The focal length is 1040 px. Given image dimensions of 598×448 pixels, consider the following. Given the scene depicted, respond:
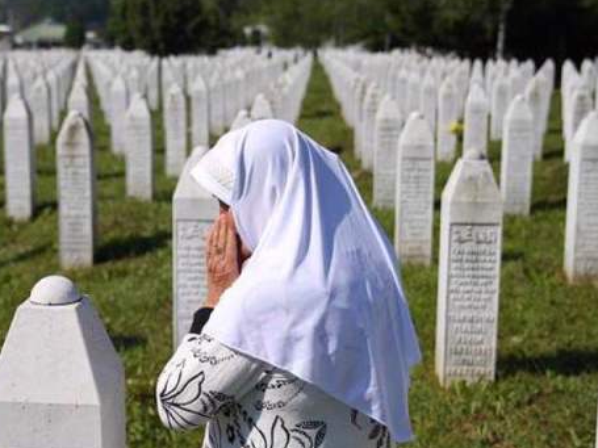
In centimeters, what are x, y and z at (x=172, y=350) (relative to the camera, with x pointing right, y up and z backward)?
(-97, -97, -788)

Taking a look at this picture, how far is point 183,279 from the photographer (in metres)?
7.44

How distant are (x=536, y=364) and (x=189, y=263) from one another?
257 centimetres

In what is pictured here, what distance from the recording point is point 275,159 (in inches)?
106

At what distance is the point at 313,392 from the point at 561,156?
15.7m

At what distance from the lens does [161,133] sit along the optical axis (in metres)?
23.2

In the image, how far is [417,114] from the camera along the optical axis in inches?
397

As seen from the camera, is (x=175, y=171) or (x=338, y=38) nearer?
(x=175, y=171)

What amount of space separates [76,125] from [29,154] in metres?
2.37

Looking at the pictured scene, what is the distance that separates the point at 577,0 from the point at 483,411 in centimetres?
3560

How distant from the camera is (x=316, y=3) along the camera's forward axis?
261ft

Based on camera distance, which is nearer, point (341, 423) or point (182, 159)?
point (341, 423)

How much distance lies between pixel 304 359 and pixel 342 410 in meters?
0.23

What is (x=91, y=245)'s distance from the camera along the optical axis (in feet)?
34.9

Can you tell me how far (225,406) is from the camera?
8.98 feet

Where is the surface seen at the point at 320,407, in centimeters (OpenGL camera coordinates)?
(5, -48, -271)

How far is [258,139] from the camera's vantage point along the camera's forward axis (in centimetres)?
270

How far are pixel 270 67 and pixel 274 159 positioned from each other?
101 feet

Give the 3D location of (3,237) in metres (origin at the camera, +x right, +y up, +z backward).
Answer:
(-3.50, -0.15, -12.06)

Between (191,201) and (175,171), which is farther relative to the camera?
(175,171)

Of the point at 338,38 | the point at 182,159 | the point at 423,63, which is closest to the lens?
the point at 182,159

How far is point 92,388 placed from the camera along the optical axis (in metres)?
3.09

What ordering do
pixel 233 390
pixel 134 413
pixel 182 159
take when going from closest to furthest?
pixel 233 390
pixel 134 413
pixel 182 159
